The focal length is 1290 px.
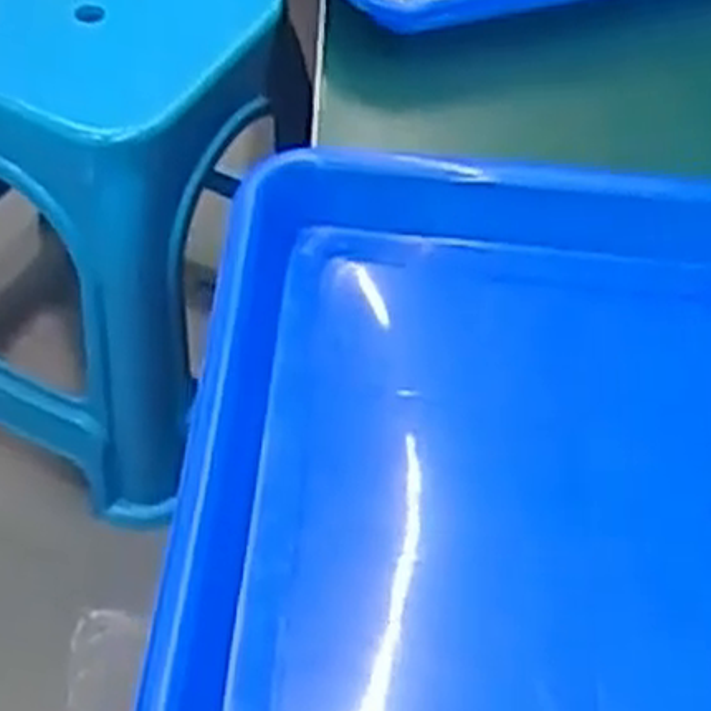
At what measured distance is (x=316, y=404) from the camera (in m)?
0.430

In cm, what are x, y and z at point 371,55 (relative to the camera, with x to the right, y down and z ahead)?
(0.7, -13.1, 56.1)

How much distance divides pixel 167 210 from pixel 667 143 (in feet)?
1.872

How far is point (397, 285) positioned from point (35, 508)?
0.875 metres

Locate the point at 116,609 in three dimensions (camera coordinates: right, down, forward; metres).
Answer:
(-0.219, 0.232, 1.187)

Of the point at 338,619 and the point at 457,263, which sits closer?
the point at 338,619

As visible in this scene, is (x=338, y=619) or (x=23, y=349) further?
(x=23, y=349)

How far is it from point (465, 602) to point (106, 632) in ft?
2.767

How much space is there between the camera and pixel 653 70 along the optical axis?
593mm

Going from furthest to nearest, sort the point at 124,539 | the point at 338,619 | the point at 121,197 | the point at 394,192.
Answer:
the point at 124,539, the point at 121,197, the point at 394,192, the point at 338,619

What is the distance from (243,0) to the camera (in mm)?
1100

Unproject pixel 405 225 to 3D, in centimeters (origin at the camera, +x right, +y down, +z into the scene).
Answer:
(1.9, -4.8, 48.0)

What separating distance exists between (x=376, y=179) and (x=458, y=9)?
0.128 meters

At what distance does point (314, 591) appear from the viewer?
387mm

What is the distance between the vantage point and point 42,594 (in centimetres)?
119.7

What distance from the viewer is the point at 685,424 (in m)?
0.426

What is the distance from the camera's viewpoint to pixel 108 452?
1213mm

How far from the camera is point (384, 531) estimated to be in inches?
15.69

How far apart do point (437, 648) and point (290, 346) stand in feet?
0.401

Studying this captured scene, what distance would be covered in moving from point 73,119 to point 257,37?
0.188m

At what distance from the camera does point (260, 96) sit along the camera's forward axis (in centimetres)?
111.8

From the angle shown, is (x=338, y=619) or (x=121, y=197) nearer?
(x=338, y=619)

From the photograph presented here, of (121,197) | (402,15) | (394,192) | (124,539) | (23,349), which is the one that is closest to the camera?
(394,192)
